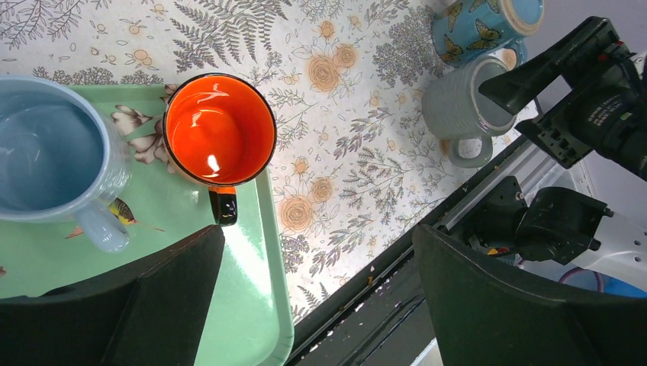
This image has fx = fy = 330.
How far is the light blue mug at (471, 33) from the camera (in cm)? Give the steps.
Actual span ≈ 12.9 cm
Edge pixels: (432, 33), (532, 33)
Span in pixels = 532 - 432 = 100 px
Depth = focal length · actual span / span in pixels = 330 · 12.9 / 100 = 42.6 cm
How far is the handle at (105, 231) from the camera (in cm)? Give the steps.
Actual span ≈ 4.0 cm
Edge pixels: (84, 207), (122, 250)
Span in pixels = √((122 - 84)² + (250 - 207)²) = 57 px
Depth = focal length · actual span / span in pixels = 330 · 4.0 / 57 = 23.2 cm
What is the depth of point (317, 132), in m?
0.392
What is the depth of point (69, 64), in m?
0.286
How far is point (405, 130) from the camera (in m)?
0.452
